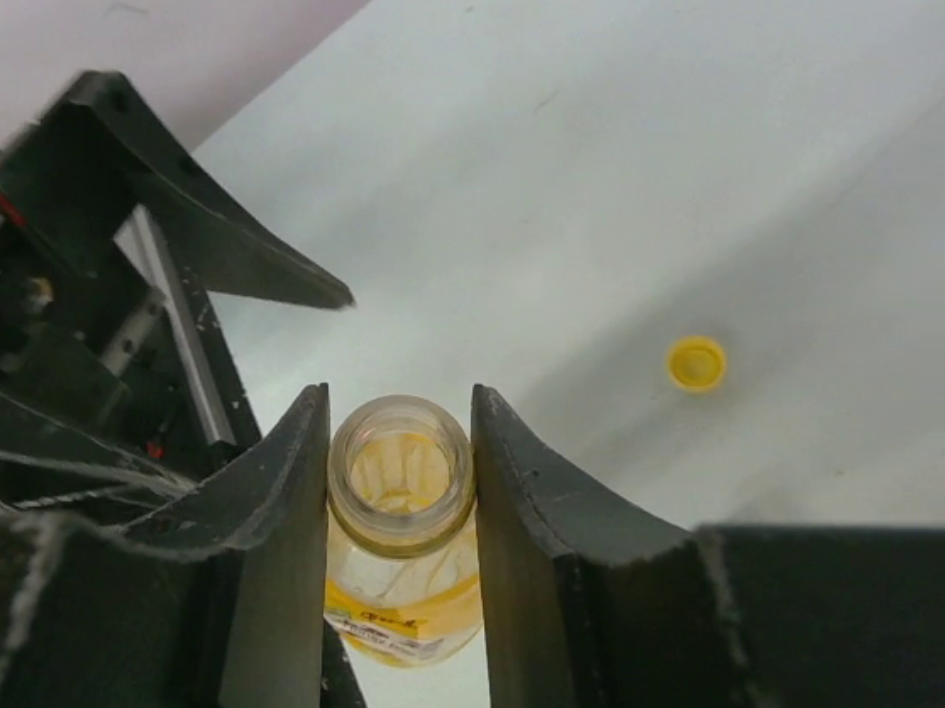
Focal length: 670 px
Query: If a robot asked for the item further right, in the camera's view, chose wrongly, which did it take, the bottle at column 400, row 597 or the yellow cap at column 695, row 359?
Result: the bottle
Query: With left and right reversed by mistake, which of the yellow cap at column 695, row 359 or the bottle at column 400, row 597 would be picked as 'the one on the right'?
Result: the bottle
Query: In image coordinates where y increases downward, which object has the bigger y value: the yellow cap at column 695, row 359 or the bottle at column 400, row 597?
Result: the bottle
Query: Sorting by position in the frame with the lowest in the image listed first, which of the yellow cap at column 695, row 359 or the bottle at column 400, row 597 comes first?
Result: the bottle
